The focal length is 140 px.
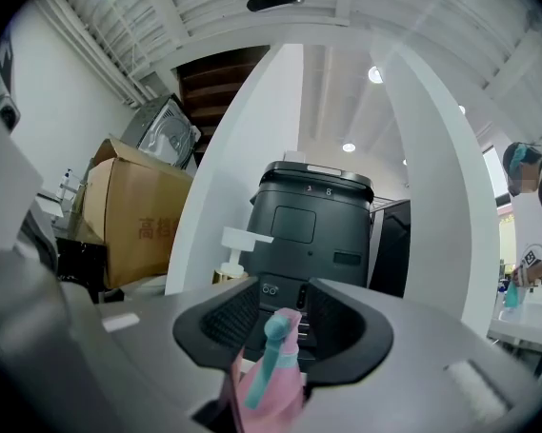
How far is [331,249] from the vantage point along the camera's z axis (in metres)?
0.48

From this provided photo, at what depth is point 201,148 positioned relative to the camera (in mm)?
1921

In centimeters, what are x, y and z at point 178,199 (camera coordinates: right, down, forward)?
(-45.0, -7.9, 63.8)

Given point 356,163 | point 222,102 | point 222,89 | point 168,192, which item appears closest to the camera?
point 168,192

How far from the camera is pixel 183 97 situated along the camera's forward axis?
4.643 ft

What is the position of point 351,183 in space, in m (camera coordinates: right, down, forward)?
(0.301, -0.125, 0.487)

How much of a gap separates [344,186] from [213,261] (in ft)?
2.11

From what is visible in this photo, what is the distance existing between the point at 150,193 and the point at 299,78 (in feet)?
8.17

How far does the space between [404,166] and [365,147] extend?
6.242 feet

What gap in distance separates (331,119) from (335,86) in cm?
120.0

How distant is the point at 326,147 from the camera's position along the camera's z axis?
5087mm

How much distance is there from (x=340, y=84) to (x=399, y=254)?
4993 millimetres

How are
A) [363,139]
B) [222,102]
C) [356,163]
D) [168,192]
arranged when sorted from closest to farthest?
1. [168,192]
2. [222,102]
3. [363,139]
4. [356,163]

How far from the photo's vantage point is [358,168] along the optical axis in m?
4.78

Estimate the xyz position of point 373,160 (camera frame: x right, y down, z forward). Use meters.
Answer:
(4.054, -2.211, 4.657)

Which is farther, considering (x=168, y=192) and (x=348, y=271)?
(x=168, y=192)

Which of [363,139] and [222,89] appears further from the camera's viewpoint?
[363,139]

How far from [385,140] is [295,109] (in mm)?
4228

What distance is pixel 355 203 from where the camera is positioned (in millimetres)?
515

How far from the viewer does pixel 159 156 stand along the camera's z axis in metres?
0.98

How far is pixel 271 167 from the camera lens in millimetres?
539

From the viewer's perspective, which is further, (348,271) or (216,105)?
(216,105)

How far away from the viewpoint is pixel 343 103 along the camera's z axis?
138.87 inches
